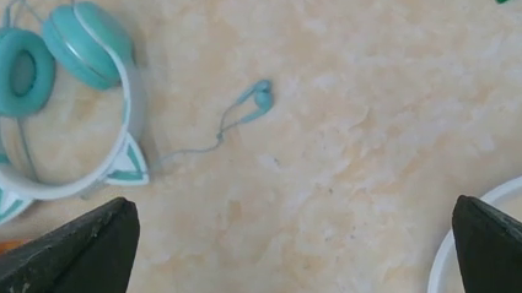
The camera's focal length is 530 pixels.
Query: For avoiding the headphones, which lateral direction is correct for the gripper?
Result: right
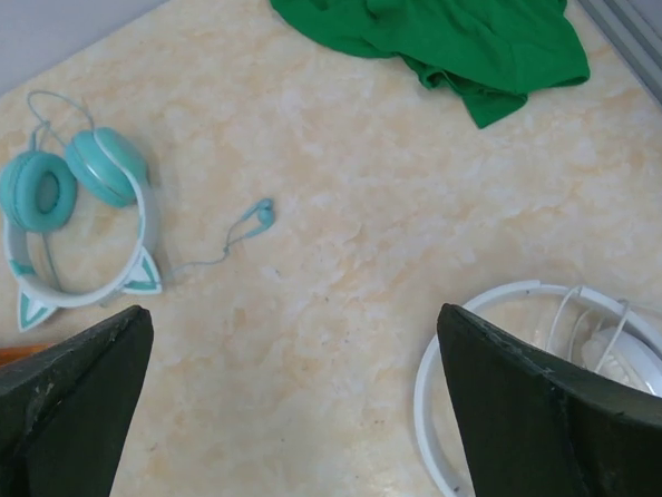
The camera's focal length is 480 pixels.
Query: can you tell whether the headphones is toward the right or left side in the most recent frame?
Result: left
